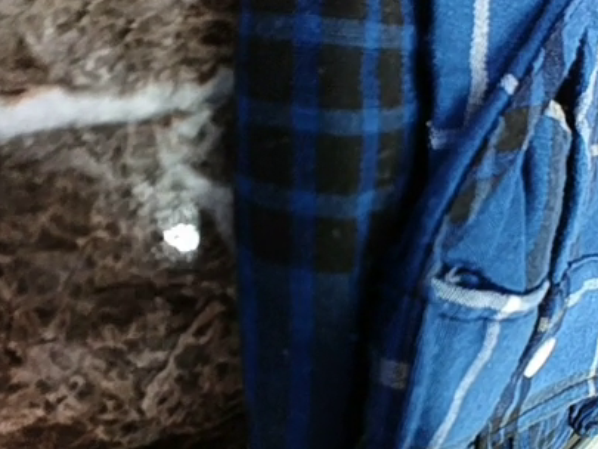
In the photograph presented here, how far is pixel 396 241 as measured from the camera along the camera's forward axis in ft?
0.22

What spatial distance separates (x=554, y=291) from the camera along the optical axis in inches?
4.03

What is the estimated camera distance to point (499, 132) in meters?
0.07

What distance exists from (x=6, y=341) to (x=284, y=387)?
0.04m

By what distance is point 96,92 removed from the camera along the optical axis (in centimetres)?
5.4

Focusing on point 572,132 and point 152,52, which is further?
point 572,132

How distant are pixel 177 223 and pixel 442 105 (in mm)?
39

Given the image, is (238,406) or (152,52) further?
(238,406)

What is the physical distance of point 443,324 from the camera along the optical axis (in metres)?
0.08

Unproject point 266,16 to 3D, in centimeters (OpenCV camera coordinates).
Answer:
(-0.4, -2.3, 5.2)

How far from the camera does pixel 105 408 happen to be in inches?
2.72

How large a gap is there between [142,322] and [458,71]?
5.6 centimetres

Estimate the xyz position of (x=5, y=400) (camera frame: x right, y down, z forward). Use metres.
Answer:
(-0.040, 0.024, 0.059)

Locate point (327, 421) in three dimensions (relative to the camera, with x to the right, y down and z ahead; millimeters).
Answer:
(4, 29, 72)

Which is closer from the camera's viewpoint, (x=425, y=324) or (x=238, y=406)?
(x=425, y=324)

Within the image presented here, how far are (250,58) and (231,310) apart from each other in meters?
0.04

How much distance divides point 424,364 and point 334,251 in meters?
0.02

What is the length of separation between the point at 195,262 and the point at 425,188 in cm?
3.3

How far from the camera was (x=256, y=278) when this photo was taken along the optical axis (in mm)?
67

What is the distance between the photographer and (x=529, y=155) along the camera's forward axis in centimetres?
7.8

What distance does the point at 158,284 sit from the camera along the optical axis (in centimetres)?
6.8
